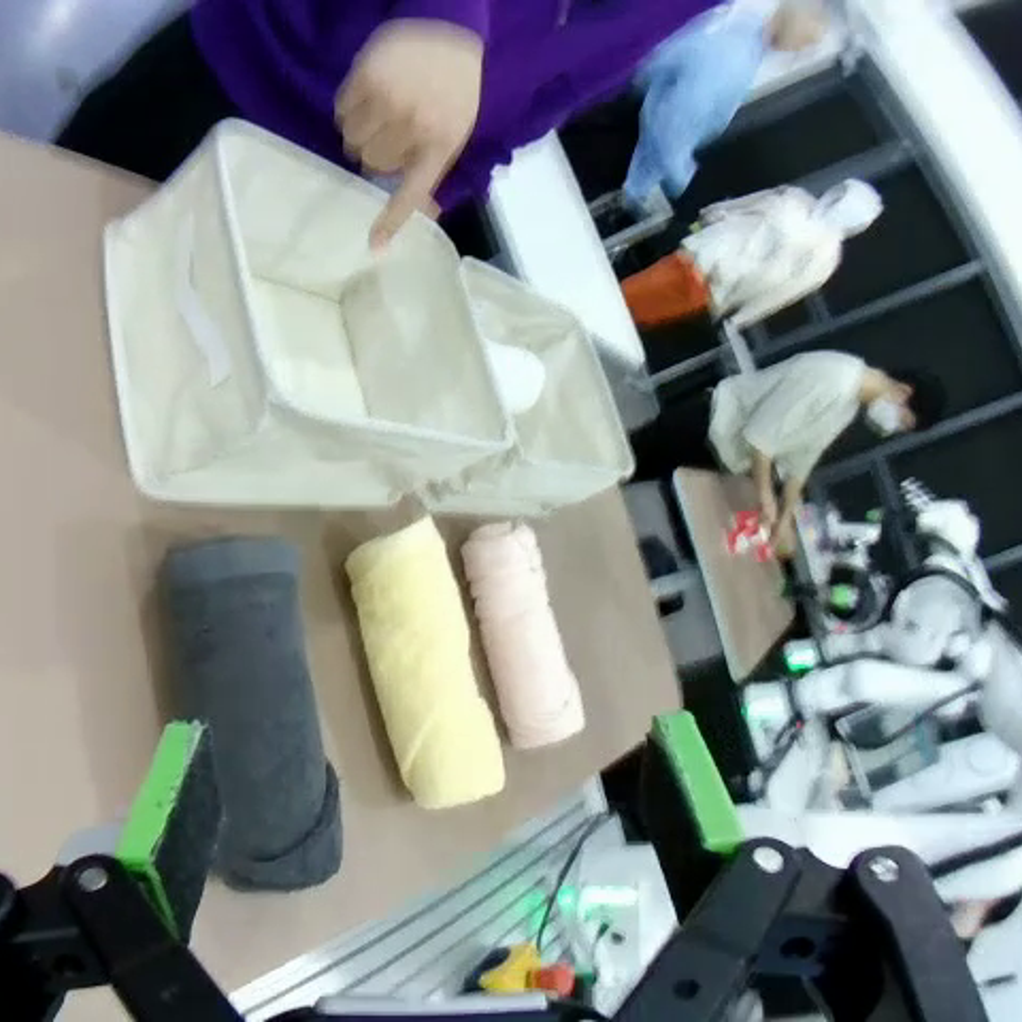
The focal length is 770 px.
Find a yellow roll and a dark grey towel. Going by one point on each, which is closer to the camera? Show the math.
Yellow roll: pixel (414, 627), depth ≈ 56.2 cm
Dark grey towel: pixel (231, 590), depth ≈ 41.6 cm
Comparison: 41.6 < 56.2
Answer: dark grey towel
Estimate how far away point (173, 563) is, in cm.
42.2
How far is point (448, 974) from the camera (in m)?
0.741
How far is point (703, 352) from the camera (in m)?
4.149
